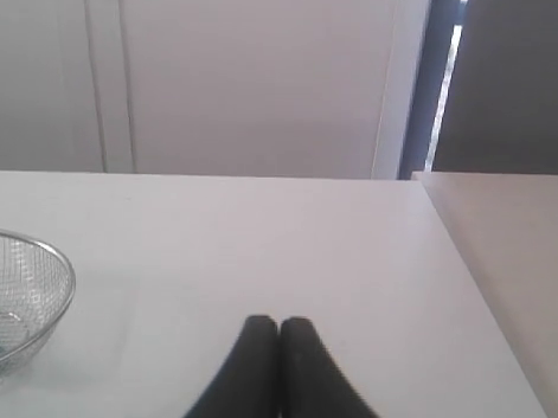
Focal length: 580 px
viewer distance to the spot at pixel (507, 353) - 568 millimeters
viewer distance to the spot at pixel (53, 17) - 1037 millimeters
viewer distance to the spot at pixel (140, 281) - 631 millimeters
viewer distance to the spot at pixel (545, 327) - 616 millimeters
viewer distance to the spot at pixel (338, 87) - 1115 millimeters
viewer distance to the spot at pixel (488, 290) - 666 millimeters
